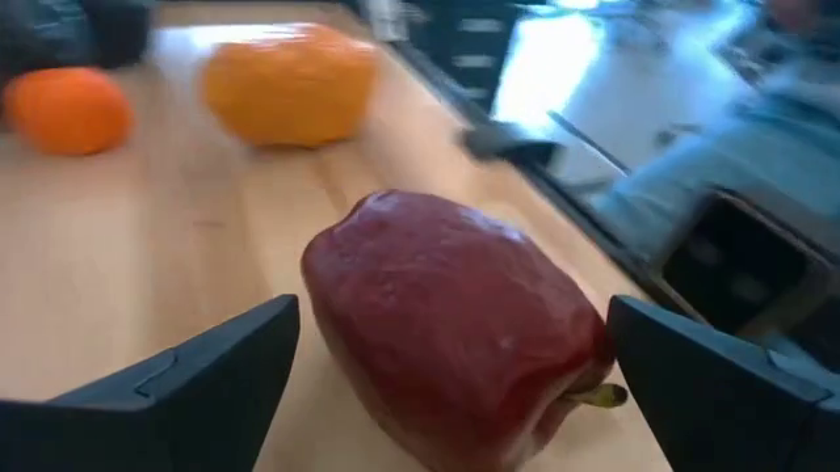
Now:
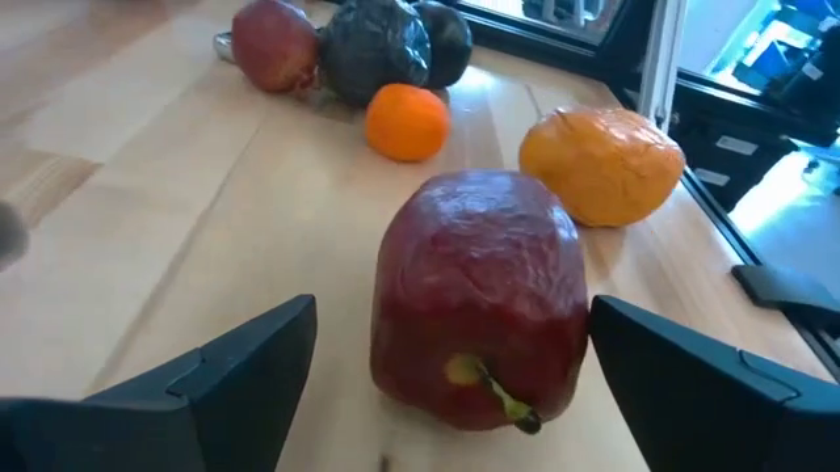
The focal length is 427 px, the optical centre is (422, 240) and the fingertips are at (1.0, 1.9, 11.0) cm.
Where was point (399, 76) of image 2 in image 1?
[39, 60]
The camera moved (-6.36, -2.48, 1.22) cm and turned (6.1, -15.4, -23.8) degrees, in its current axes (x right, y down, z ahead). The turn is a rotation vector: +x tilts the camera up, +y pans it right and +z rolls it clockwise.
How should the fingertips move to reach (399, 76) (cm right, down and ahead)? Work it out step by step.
Match in image 1: (39, 60)
Lens distortion: small
Without the rotation = (39, 60) rotated by (-6.1, 15.4, 23.8) degrees = (290, 42)
Shift in x = 290 - 399 = -109 px
Pixels from centre = 290 - 422 = -132 px
Depth = (focal length · move right - pixels from centre · move ahead) / shift = (427 · (-6.36) - (-132) · 1.22) / (-109) = (-2715.72 - (-161.04)) / (-109) = -2554.68 / (-109) = 23.4 cm
Right of the camera = (x - centre x) · depth / focal length = (399 - 422) · 23.4 / 427 = -1.3 cm
Down from the camera = (y - centre y) · depth / focal length = (76 - 240) · 23.4 / 427 = -9.0 cm
From the fingertips = (right, down, depth) - fingertips = (-1.3, -9.0, 23.4) - (1.0, 1.9, 11.0) = (-2.3, -10.9, 12.4) cm
Between the fingers? no
